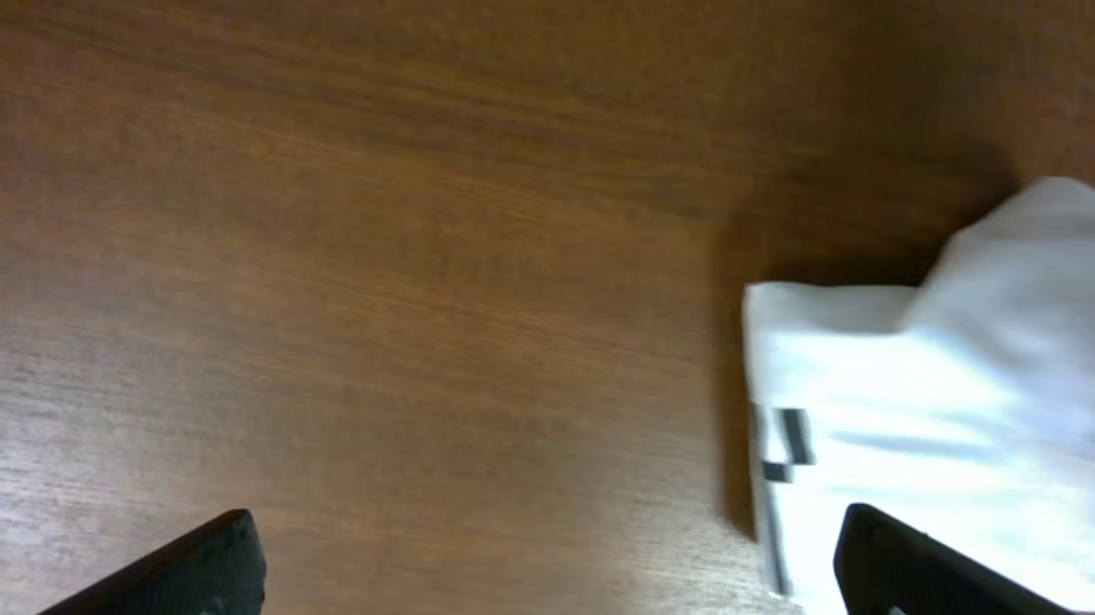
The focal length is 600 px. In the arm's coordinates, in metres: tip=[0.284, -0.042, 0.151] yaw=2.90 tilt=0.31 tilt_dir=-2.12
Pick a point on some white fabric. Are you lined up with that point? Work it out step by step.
White fabric: at (960, 376)
Where the gripper would land: (516, 345)
Offset right in the image ≈ 0.167 m
Offset up in the image ≈ -0.003 m
Image right, in the arm's axes = (cos(yaw), sin(yaw)) = (cos(2.90), sin(2.90)) = (-0.971, 0.239)
Image up, in the arm's axes = (-sin(yaw), cos(yaw)) = (-0.239, -0.971)
Move = offset right × image right + offset up × image up = 0.167 × (-0.971, 0.239) + (-0.003) × (-0.239, -0.971) = (-0.161, 0.043) m
Goal = tip + move = (0.284, -0.042) + (-0.161, 0.043) = (0.123, 0.001) m
Distance to move = √((-0.161)² + 0.043²) = 0.167 m
Lined up (within 0.02 m)? 0.167 ≥ 0.02, so no
